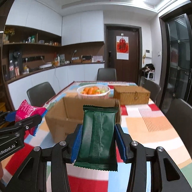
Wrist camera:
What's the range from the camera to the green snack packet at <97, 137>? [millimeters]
100 mm
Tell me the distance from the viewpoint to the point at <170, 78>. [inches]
51.6 in
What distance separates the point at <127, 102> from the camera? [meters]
0.584 m
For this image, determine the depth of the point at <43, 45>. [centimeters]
139.4 cm
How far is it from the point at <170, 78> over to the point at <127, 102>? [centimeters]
150.7 cm
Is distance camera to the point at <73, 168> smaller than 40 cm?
yes
